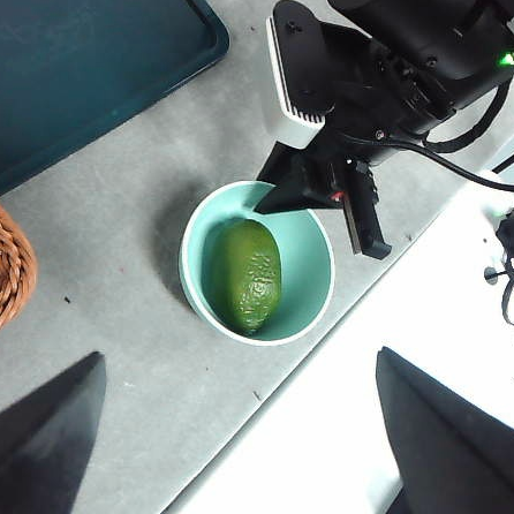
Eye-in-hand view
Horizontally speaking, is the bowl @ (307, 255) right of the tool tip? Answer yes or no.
Yes
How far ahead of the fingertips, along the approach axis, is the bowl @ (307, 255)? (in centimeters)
27.5 centimeters
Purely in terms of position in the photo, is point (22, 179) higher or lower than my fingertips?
Higher
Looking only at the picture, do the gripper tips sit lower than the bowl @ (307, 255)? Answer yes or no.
Yes
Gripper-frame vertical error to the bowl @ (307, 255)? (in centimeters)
Down by 8.6 centimeters
